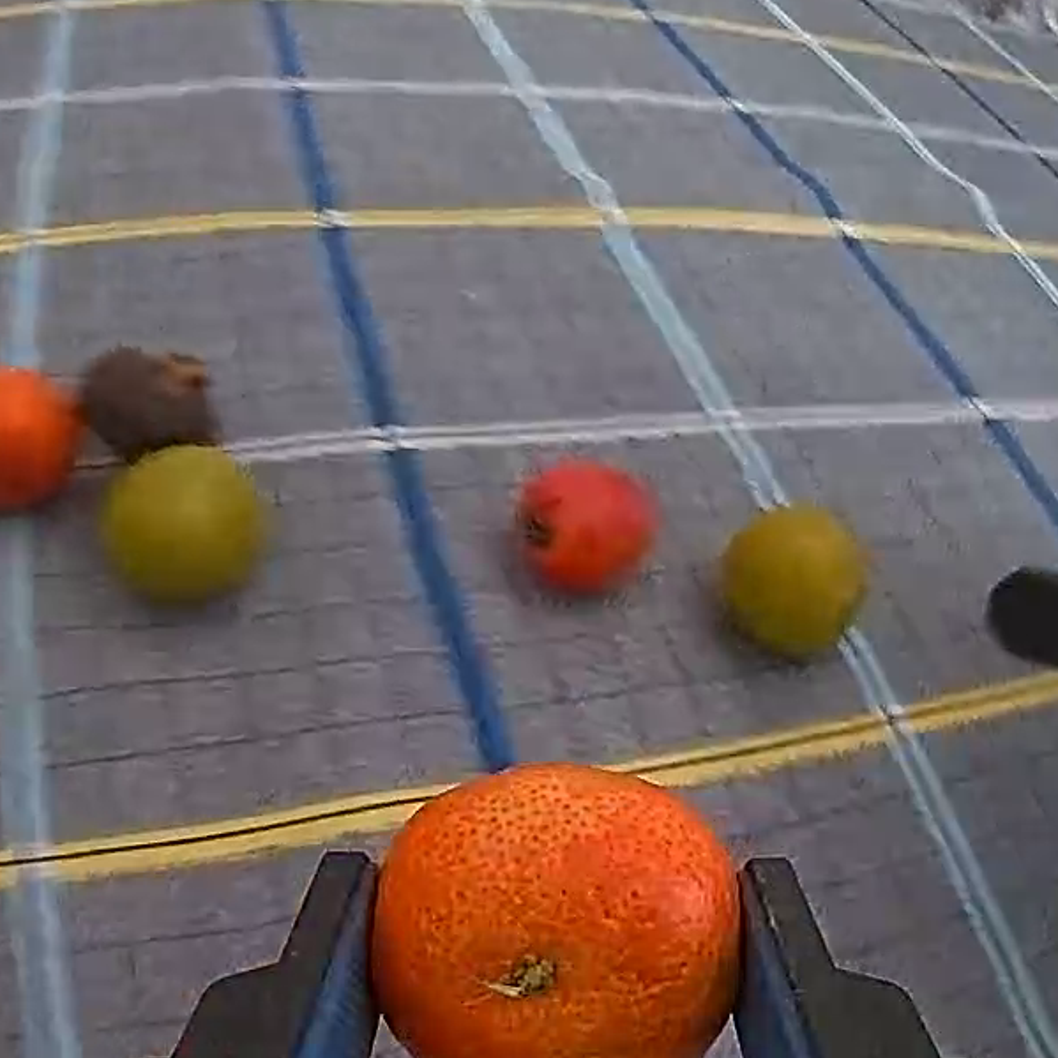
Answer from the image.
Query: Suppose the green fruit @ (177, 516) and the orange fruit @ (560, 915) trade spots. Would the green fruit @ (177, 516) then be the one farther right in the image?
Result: Yes.
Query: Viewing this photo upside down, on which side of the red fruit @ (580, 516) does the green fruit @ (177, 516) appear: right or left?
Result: Right.
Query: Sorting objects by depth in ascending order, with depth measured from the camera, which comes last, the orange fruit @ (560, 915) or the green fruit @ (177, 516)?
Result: The green fruit.
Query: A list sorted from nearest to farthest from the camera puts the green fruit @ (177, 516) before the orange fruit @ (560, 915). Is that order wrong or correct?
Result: Wrong.
